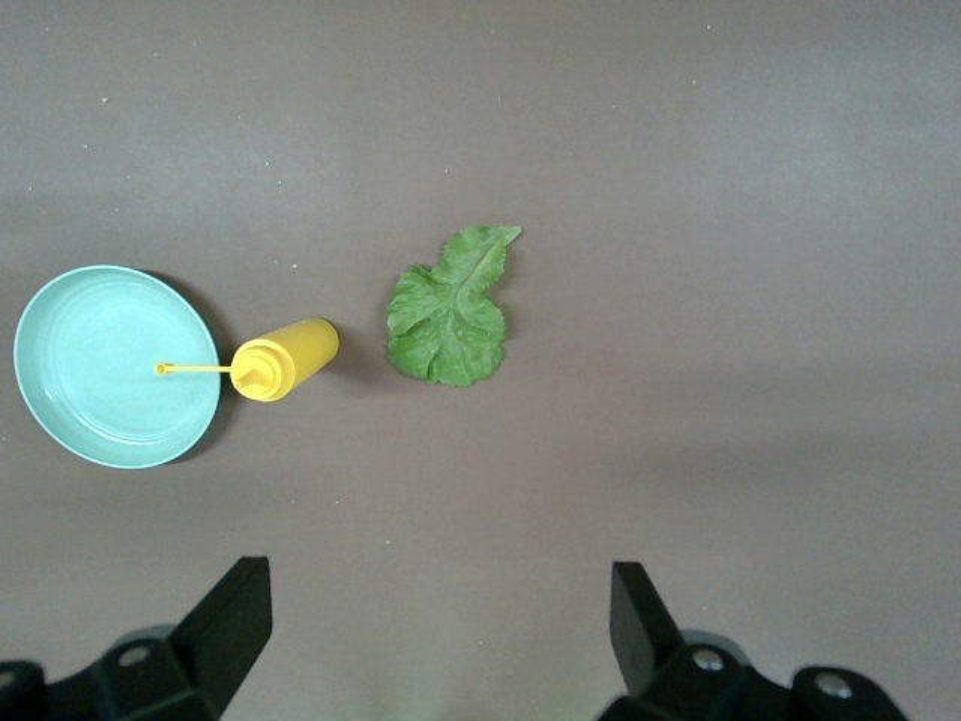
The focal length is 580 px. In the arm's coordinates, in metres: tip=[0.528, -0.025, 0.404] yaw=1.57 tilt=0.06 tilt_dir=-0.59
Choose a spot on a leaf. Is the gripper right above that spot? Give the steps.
Leaf: at (445, 326)
Spot straight below the gripper: (483, 356)
Error right in the image ≈ -0.035 m
Error up in the image ≈ 0.029 m
Image right, in the arm's axes = (cos(yaw), sin(yaw)) = (cos(1.57), sin(1.57)) = (0.001, 1.000)
Image up, in the arm's axes = (-sin(yaw), cos(yaw)) = (-1.000, 0.001)
Move = error right × image right + error up × image up = -0.035 × (0.001, 1.000) + 0.029 × (-1.000, 0.001) = (-0.029, -0.035) m
Goal = tip + move = (0.528, -0.025) + (-0.029, -0.035) = (0.499, -0.060) m
Distance to move = √((-0.029)² + (-0.035)²) = 0.045 m
Lined up (within 0.02 m)? 0.045 ≥ 0.02, so no
